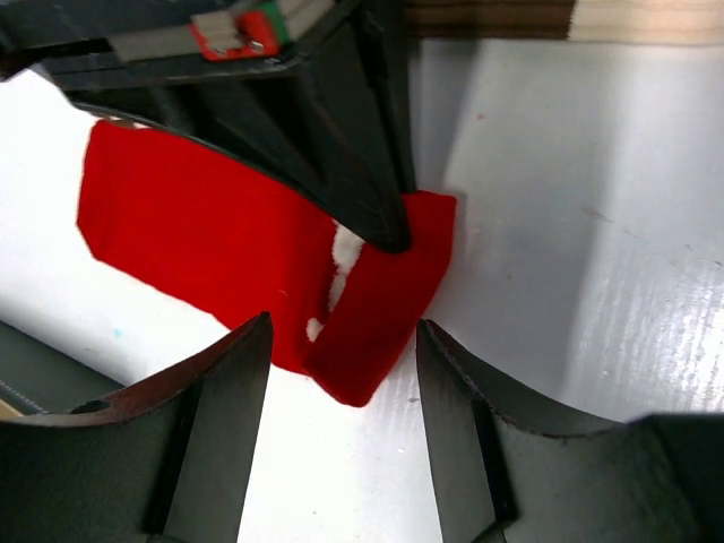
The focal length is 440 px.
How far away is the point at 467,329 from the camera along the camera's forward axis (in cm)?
16.1

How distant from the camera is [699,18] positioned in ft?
0.395

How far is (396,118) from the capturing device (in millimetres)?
130

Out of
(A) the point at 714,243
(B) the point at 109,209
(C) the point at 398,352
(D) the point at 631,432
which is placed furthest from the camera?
(B) the point at 109,209

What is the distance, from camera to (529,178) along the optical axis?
5.73 inches

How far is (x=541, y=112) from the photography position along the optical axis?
0.142m

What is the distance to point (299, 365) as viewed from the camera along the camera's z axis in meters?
0.188

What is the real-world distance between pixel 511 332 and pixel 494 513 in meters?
0.096

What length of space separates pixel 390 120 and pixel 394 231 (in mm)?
36

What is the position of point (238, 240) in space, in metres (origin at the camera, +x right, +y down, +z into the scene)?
(-0.056, -0.016, 0.204)

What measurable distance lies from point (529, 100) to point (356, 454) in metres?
0.153

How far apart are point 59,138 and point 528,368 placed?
0.990 feet

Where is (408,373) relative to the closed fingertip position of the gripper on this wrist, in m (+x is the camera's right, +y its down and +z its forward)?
(0.025, 0.021, 0.024)

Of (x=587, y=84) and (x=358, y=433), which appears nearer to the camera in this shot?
(x=587, y=84)

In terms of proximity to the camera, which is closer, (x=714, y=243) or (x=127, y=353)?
(x=714, y=243)

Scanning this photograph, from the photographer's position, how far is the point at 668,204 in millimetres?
128

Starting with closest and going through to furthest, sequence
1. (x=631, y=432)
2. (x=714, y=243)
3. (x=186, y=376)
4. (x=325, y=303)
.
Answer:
(x=631, y=432) < (x=186, y=376) < (x=714, y=243) < (x=325, y=303)

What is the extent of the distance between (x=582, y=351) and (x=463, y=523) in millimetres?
83

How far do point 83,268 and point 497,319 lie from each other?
25.5cm

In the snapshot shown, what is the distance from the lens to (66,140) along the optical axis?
272 millimetres

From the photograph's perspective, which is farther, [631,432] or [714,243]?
[714,243]

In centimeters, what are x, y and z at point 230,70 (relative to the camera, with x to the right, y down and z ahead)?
(-2.8, -4.4, 9.4)

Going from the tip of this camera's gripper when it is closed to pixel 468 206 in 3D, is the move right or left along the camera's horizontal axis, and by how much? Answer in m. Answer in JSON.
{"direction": "right", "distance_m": 0.044}

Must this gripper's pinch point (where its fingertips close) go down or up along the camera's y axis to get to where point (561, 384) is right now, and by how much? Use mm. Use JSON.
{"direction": "down", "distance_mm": 19}

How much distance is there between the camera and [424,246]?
0.507 feet

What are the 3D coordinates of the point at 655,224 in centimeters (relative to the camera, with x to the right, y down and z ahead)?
(8.7, -1.5, 13.0)

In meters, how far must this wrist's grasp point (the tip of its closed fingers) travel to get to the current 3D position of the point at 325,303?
0.036
